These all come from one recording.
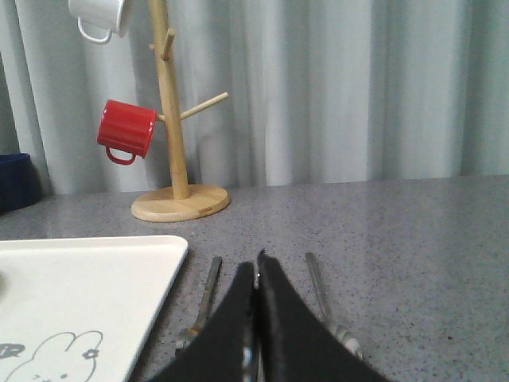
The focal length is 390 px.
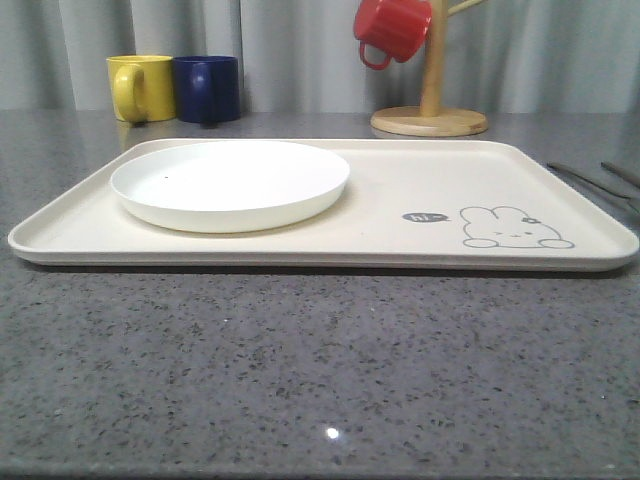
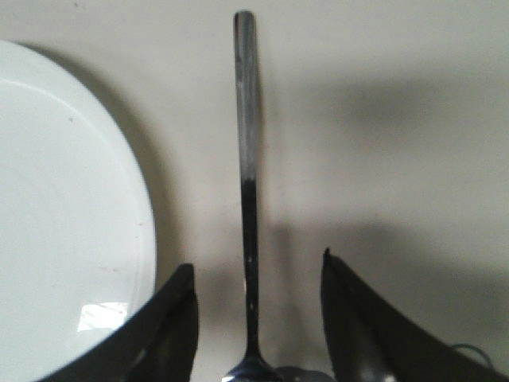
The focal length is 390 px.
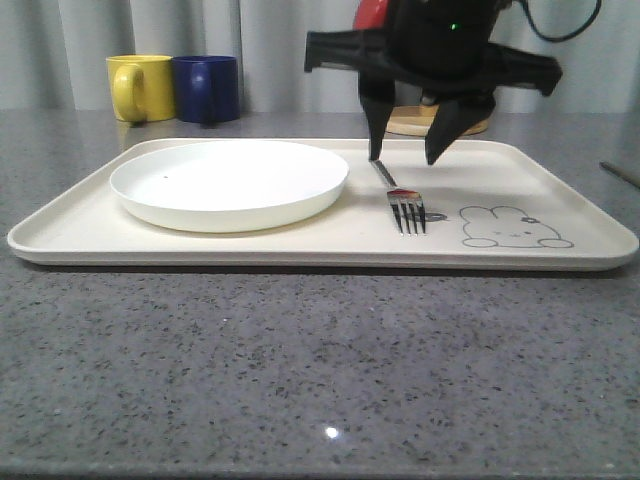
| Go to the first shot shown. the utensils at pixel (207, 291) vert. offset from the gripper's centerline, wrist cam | 0.15 m down |
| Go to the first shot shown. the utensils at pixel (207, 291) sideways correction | 0.04 m to the left |
